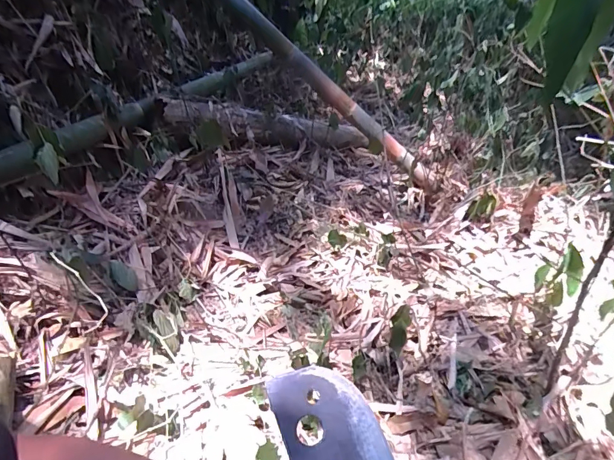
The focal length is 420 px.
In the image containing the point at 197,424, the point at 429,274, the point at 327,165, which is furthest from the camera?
the point at 327,165

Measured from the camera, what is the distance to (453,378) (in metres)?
0.945

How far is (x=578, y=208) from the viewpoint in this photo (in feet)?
5.847

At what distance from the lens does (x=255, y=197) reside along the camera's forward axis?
1.353 metres

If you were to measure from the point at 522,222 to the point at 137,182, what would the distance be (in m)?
1.409

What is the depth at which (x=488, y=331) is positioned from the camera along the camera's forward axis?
106.4 centimetres

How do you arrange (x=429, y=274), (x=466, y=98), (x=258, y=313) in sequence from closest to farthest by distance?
(x=258, y=313) < (x=429, y=274) < (x=466, y=98)

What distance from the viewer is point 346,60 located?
2556mm

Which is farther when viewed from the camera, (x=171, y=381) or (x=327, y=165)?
(x=327, y=165)

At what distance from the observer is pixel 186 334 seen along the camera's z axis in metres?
0.981

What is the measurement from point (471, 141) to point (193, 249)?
5.255ft

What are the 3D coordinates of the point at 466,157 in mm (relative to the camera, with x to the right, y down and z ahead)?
(854, -390, 2226)

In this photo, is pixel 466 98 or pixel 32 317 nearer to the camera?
pixel 32 317

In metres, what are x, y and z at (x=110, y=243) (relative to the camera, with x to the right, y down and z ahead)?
(-0.514, 0.035, 1.085)

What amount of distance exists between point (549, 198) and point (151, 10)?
1.960 metres

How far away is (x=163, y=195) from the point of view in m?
1.330

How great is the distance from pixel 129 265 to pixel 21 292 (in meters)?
0.224

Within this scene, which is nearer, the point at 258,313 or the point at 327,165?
the point at 258,313

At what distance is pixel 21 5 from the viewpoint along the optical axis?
1.341m

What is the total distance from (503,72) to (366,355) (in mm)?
1944

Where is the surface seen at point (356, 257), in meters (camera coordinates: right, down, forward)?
(0.149, 0.082, 1.253)

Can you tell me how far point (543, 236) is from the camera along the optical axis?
156.6 centimetres

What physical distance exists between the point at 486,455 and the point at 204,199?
3.297 feet
